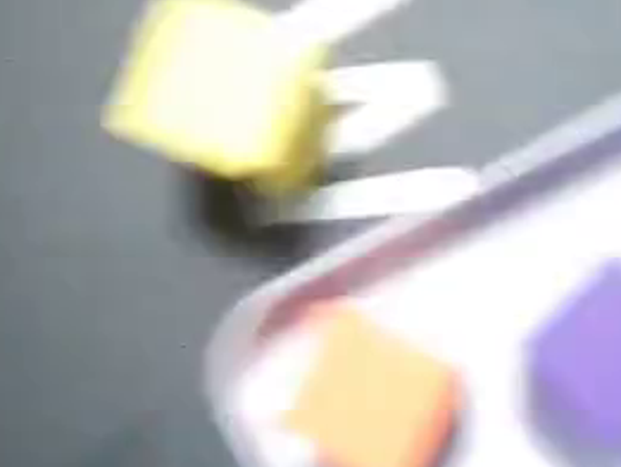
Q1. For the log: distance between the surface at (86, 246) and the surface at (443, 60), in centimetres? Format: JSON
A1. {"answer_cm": 8.9}

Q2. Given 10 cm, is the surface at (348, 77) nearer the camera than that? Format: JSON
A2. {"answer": false}

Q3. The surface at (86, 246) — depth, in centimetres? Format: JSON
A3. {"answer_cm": 19.7}

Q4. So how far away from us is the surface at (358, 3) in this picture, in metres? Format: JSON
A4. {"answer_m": 0.193}

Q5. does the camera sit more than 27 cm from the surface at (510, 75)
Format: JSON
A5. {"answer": false}

